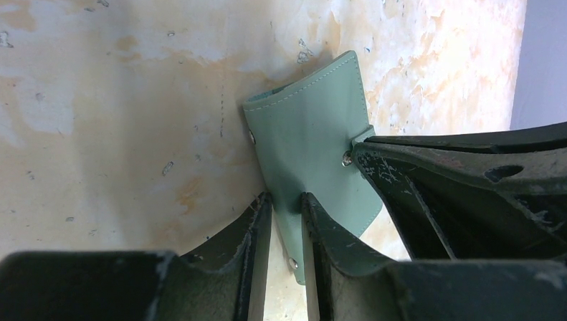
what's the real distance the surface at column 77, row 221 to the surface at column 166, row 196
It comes to 0.030 m.
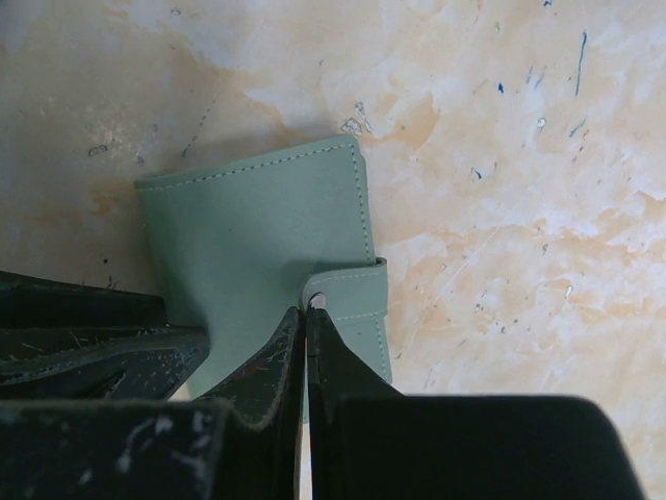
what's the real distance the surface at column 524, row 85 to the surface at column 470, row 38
It comes to 0.032 m.
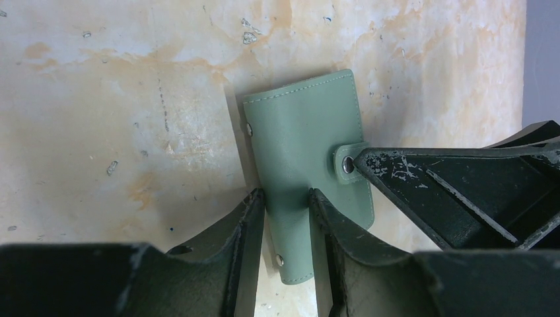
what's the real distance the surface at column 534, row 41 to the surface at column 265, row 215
It comes to 0.496 m.
